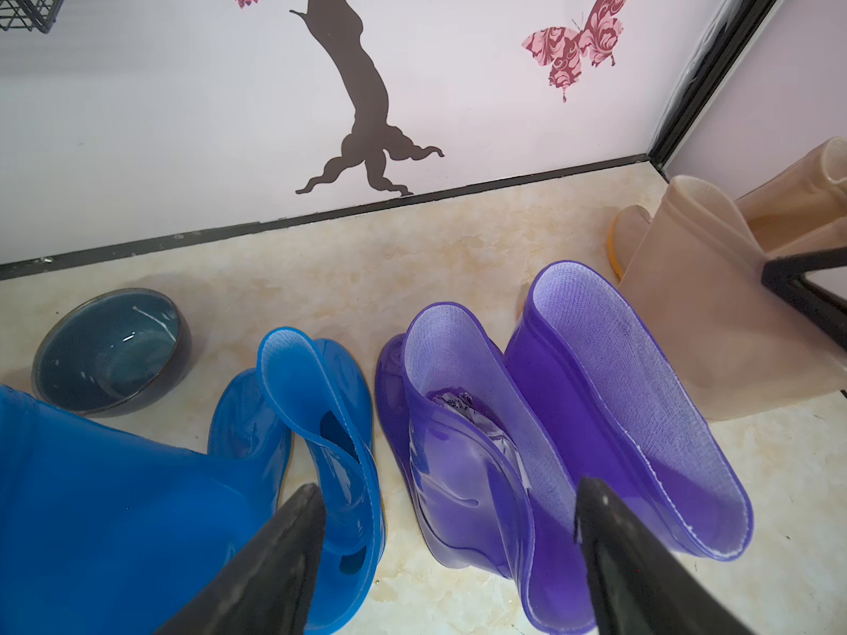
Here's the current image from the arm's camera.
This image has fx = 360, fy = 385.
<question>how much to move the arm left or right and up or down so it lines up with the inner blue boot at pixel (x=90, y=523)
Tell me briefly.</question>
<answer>Correction is 7.4 inches left and 3.7 inches down.</answer>
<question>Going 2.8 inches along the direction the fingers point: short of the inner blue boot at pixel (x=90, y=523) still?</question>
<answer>no</answer>
